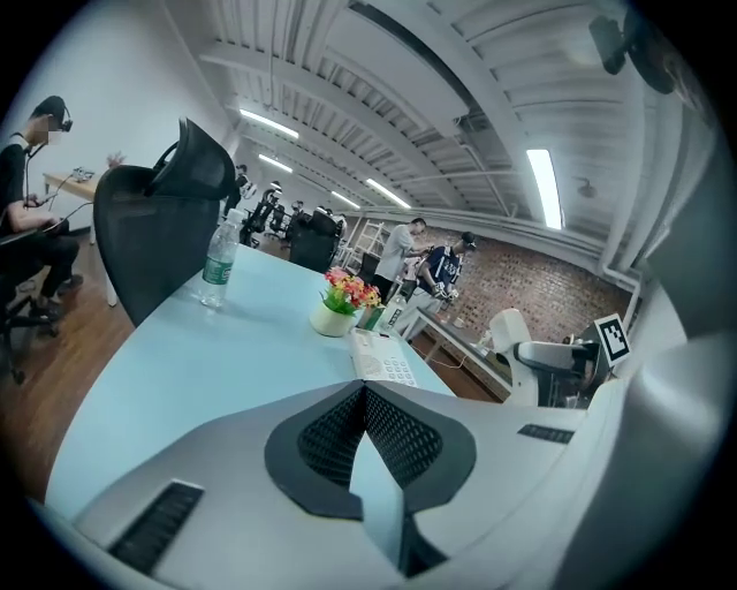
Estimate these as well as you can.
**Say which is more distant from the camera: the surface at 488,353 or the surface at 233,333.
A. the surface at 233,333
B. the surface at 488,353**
B

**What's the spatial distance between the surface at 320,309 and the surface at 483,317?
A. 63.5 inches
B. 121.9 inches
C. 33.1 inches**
B

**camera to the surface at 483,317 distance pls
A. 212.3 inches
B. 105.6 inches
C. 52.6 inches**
B

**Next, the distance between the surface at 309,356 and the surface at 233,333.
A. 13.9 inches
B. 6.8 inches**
B

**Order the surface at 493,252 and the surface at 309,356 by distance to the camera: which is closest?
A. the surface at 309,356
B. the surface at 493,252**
A

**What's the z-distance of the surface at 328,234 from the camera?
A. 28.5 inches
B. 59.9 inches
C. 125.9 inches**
B

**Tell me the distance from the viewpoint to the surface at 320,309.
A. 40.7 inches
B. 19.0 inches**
B

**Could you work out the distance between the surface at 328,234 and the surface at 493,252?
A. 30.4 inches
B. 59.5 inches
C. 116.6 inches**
C

